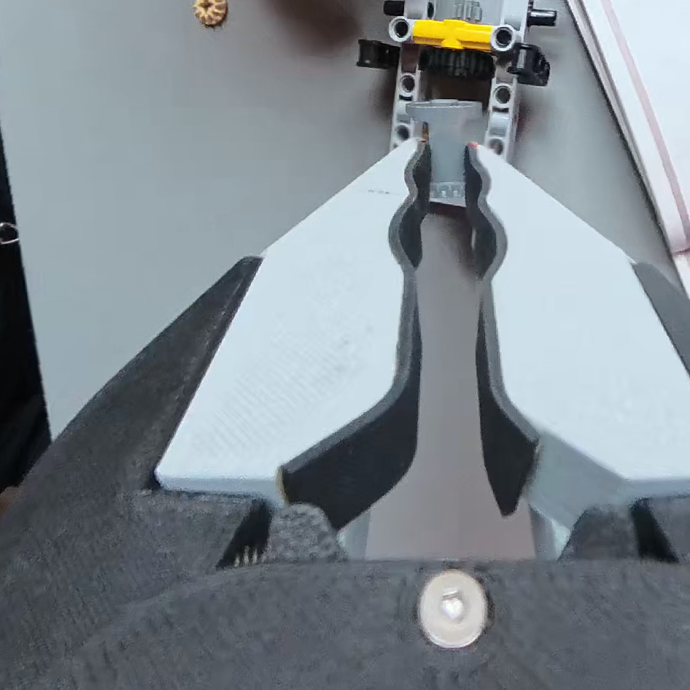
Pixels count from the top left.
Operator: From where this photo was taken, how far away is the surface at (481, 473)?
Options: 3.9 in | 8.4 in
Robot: 8.4 in
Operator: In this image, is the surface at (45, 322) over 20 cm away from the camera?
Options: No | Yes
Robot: Yes
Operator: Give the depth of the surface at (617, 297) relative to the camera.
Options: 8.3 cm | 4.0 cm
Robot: 8.3 cm
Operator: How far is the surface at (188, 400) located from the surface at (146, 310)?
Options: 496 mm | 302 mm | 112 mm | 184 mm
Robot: 184 mm
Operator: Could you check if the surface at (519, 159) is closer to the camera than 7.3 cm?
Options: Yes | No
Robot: No
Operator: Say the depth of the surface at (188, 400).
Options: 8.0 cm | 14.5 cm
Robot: 8.0 cm
